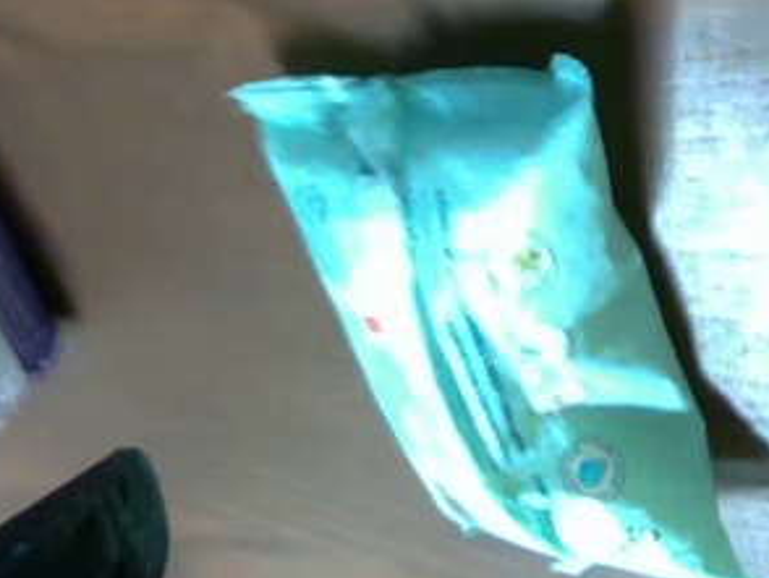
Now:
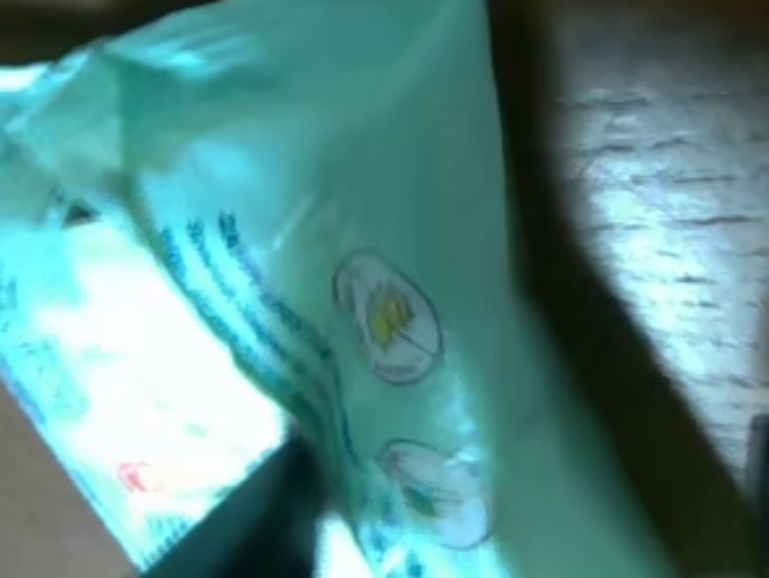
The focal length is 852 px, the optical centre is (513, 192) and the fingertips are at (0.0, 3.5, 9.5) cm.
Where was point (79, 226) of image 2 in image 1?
[364, 175]
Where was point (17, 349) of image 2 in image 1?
[319, 235]
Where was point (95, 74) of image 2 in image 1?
[388, 100]
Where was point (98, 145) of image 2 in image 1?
[382, 137]
